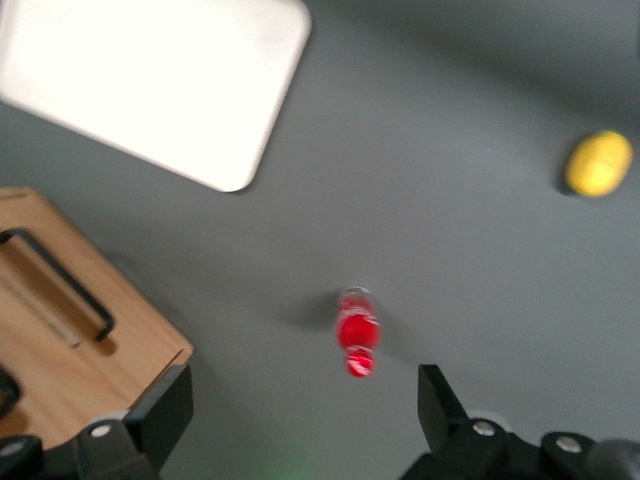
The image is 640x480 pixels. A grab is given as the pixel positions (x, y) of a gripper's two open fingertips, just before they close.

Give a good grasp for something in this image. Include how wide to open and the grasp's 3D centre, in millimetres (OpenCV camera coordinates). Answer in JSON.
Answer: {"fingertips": [[332, 348], [385, 350]], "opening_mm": 59, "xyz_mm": [38, 123, 433]}

